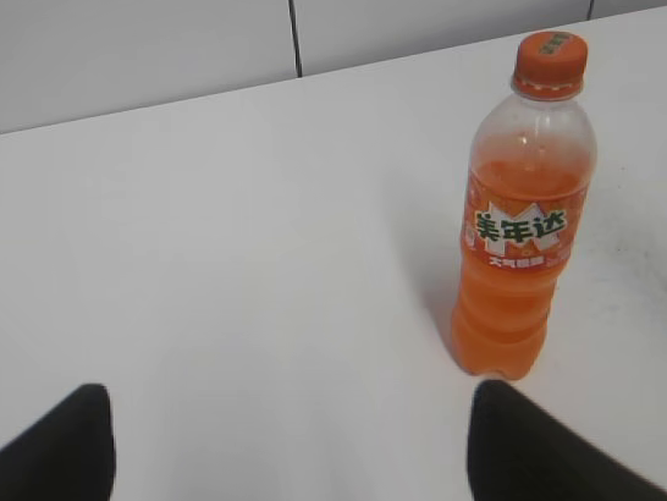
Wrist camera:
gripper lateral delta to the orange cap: right by 11.3 centimetres
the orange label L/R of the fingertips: right
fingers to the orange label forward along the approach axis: 19.2 centimetres
